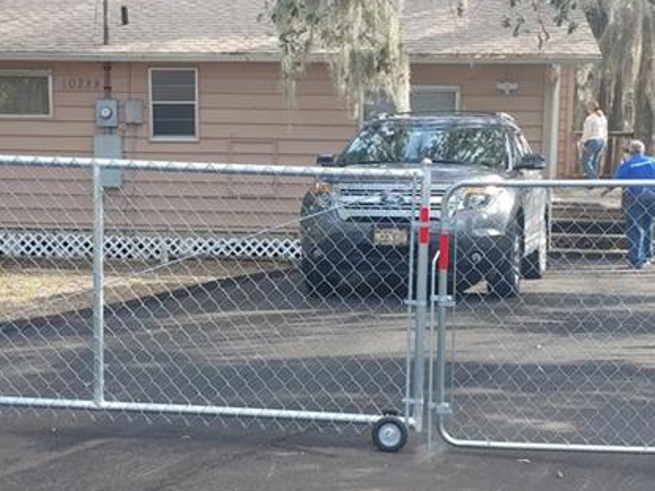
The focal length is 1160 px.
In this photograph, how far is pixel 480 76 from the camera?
16.1m

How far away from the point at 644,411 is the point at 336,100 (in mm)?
9893

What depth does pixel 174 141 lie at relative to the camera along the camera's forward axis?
16.4 meters

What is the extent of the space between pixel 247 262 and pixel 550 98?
4769 millimetres

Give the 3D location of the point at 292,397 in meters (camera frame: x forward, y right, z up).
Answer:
(7.40, -0.22, -0.97)

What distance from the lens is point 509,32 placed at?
16092 millimetres

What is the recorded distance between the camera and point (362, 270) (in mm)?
9877

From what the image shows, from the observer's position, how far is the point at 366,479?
225 inches

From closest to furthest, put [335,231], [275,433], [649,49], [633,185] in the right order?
[633,185] → [275,433] → [335,231] → [649,49]

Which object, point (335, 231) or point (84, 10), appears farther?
point (84, 10)

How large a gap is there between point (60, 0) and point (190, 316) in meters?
9.08

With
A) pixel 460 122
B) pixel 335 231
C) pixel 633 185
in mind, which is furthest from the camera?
pixel 460 122

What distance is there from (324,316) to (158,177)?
7080 millimetres

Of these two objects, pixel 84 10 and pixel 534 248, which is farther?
pixel 84 10

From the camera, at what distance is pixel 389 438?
243 inches

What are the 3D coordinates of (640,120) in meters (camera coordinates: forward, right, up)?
(23.11, 6.11, 2.44)

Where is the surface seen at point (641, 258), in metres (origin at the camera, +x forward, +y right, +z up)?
(11.52, 3.07, -0.12)

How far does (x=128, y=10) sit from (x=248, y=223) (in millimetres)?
3809

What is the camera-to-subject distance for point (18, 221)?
1616cm

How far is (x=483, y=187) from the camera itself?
18.8 feet

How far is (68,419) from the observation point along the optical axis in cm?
675

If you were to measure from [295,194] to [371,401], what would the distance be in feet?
29.5
